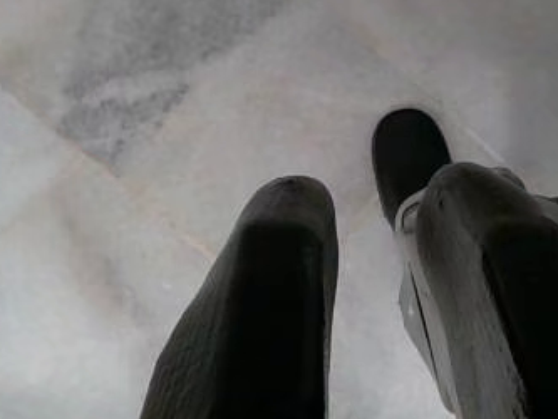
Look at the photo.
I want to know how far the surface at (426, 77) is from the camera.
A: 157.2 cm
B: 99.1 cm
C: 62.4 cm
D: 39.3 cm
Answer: C
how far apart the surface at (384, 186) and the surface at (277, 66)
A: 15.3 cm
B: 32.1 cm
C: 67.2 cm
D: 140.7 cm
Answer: A
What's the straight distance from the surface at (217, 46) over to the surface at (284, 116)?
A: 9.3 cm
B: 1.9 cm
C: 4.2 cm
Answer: A
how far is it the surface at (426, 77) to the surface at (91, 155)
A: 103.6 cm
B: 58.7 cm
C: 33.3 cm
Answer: C
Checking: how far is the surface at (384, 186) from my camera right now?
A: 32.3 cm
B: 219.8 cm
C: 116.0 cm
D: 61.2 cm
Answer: D
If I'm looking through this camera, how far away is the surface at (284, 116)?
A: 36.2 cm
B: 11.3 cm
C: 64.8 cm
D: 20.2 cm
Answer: C
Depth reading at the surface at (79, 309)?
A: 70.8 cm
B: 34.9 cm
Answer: A
